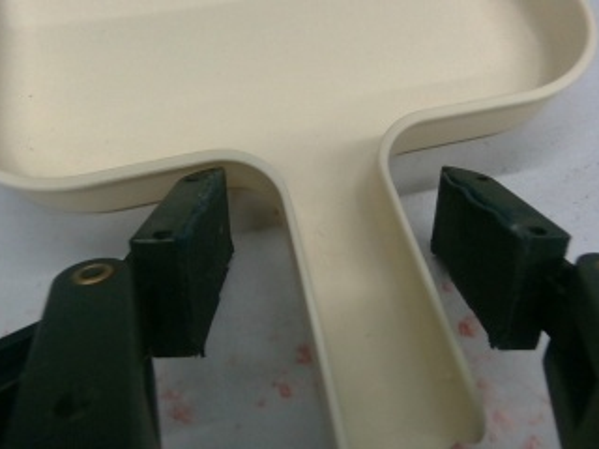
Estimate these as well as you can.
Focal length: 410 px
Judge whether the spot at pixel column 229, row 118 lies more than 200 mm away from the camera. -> No.
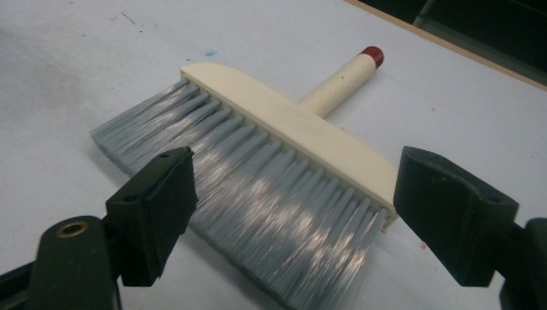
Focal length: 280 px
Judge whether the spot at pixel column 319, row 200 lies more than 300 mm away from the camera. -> No.
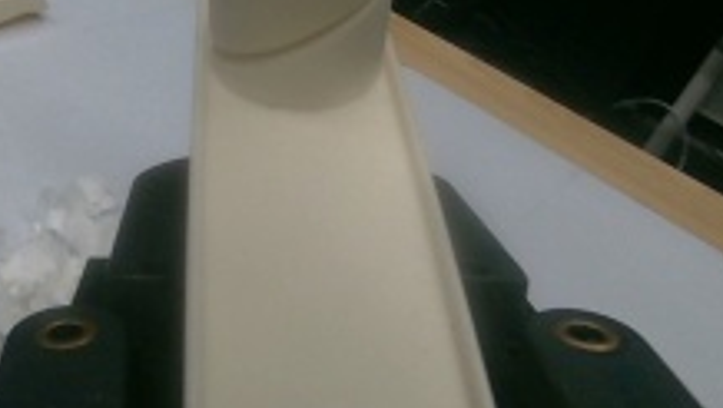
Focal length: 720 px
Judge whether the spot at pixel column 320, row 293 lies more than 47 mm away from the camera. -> Yes.
